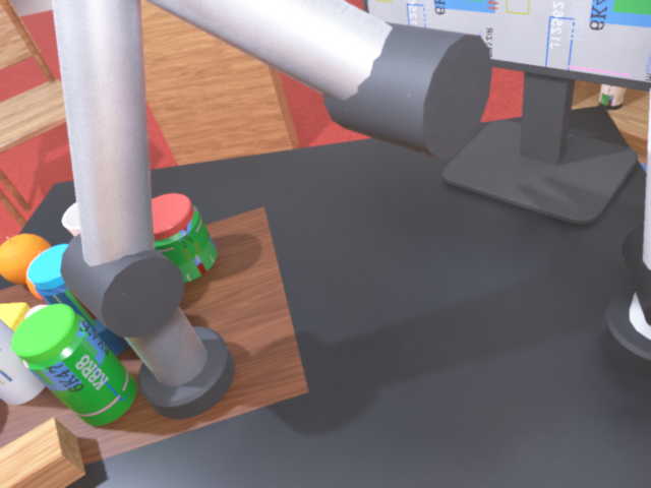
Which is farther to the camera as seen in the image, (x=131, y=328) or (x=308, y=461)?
(x=308, y=461)

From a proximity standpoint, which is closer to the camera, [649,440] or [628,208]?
[649,440]

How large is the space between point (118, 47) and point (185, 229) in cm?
32.3

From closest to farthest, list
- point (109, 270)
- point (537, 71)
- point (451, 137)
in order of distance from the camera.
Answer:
1. point (451, 137)
2. point (109, 270)
3. point (537, 71)

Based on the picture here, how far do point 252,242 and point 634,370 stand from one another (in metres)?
0.488

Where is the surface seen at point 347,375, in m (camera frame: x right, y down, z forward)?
(0.023, 0.141, 0.560)

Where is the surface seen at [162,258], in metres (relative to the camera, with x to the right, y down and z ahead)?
(-0.142, 0.013, 0.453)

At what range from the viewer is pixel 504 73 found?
7.724ft

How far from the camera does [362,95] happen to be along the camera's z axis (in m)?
0.337

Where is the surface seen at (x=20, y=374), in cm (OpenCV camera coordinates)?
(-35.4, 15.2, 60.5)

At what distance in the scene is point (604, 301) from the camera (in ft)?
1.836

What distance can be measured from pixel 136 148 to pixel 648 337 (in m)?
0.480

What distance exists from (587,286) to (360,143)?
1.427 feet

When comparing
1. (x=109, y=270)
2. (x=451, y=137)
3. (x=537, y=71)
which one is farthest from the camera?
(x=537, y=71)

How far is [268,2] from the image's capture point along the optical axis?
1.076 feet

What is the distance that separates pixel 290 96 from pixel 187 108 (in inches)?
27.81

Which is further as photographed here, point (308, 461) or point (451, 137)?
point (308, 461)

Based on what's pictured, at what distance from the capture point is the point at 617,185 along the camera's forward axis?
667mm

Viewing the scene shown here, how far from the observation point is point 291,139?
2.164m

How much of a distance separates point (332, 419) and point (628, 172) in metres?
0.499

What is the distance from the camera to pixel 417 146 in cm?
33.3

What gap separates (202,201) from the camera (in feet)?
2.790

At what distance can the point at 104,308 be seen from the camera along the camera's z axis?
0.430m
